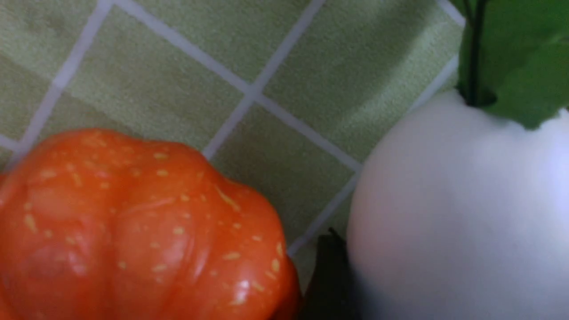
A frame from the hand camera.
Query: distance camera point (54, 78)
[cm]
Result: About 10.7 cm from the camera.
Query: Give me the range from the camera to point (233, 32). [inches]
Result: Roughly 4.3 in.
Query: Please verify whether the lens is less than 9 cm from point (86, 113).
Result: no
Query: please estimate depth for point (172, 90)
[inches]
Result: Point (172, 90) sits about 4.4 in away.
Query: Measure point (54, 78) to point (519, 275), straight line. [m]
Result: They're about 0.117 m apart.
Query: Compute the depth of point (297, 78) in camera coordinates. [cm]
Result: It's about 11.6 cm away.
